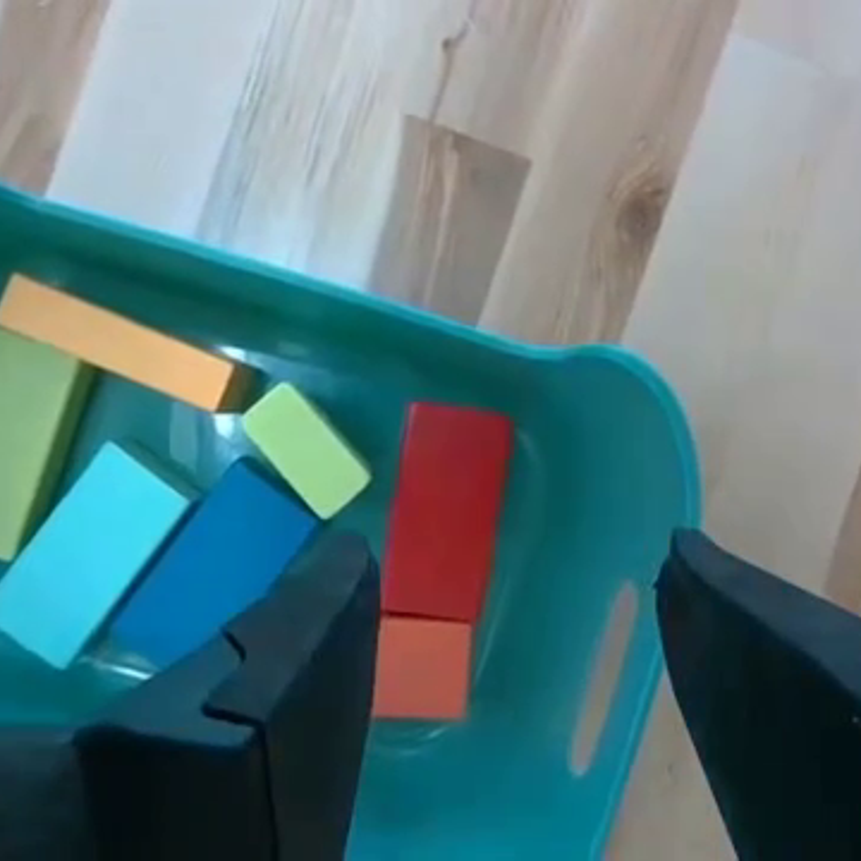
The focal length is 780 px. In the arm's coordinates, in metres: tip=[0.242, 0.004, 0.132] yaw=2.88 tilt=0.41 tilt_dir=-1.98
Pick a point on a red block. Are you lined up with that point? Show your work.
Red block: pixel (455, 450)
Spot straight below the gripper: (458, 528)
Gap right in the picture ≈ -0.001 m
Gap up in the picture ≈ 0.022 m
Picture right, in the arm's axes = (cos(yaw), sin(yaw)) = (cos(2.88), sin(2.88)) = (-0.966, 0.259)
Picture up, in the arm's axes = (-sin(yaw), cos(yaw)) = (-0.259, -0.966)
Move = gap right × picture right + gap up × picture up = -0.001 × (-0.966, 0.259) + 0.022 × (-0.259, -0.966) = (-0.005, -0.022) m
Target = tip + move = (0.242, 0.004) + (-0.005, -0.022) = (0.237, -0.018) m
Distance to move = √((-0.005)² + (-0.022)²) = 0.023 m
Lined up (within 0.02 m)? 0.023 ≥ 0.02, so no
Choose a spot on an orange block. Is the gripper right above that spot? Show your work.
Orange block: pixel (424, 644)
Spot straight below the gripper: (458, 528)
Gap right in the picture ≈ -0.009 m
Gap up in the picture ≈ -0.032 m
Picture right, in the arm's axes = (cos(yaw), sin(yaw)) = (cos(2.88), sin(2.88)) = (-0.966, 0.259)
Picture up, in the arm's axes = (-sin(yaw), cos(yaw)) = (-0.259, -0.966)
Move = gap right × picture right + gap up × picture up = -0.009 × (-0.966, 0.259) + (-0.032) × (-0.259, -0.966) = (0.017, 0.029) m
Target = tip + move = (0.242, 0.004) + (0.017, 0.029) = (0.259, 0.033) m
Distance to move = √(0.017² + 0.029²) = 0.034 m
Lined up (within 0.02 m)? 0.034 ≥ 0.02, so no
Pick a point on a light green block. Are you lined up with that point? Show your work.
Light green block: pixel (20, 393)
Spot straight below the gripper: (458, 528)
Gap right in the picture ≈ -0.120 m
Gap up in the picture ≈ 0.037 m
Picture right, in the arm's axes = (cos(yaw), sin(yaw)) = (cos(2.88), sin(2.88)) = (-0.966, 0.259)
Picture up, in the arm's axes = (-sin(yaw), cos(yaw)) = (-0.259, -0.966)
Move = gap right × picture right + gap up × picture up = -0.120 × (-0.966, 0.259) + 0.037 × (-0.259, -0.966) = (0.106, -0.067) m
Target = tip + move = (0.242, 0.004) + (0.106, -0.067) = (0.348, -0.063) m
Distance to move = √(0.106² + (-0.067)²) = 0.125 m
Lined up (within 0.02 m)? 0.125 ≥ 0.02, so no
